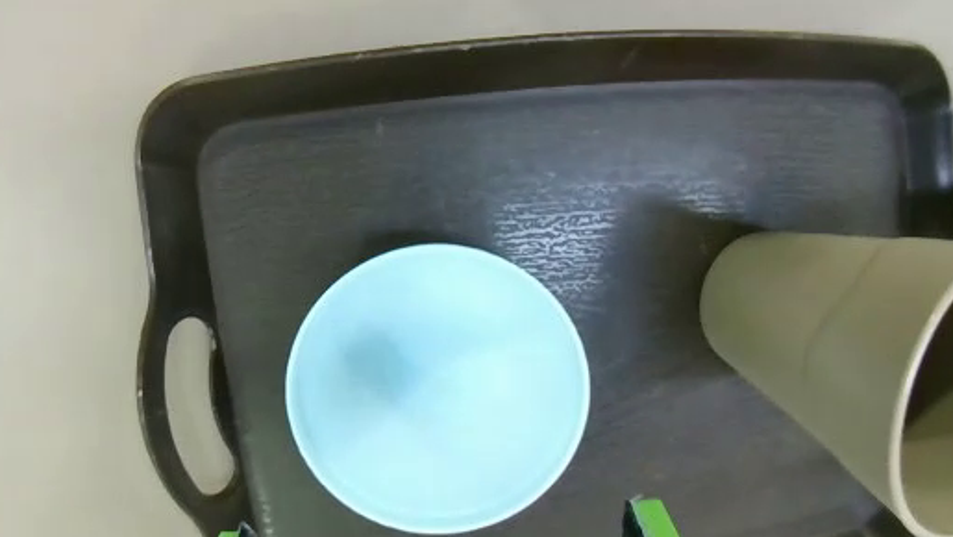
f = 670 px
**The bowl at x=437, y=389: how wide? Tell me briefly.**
Probably around 114 mm.

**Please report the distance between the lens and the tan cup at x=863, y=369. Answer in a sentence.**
I'd say 151 mm.

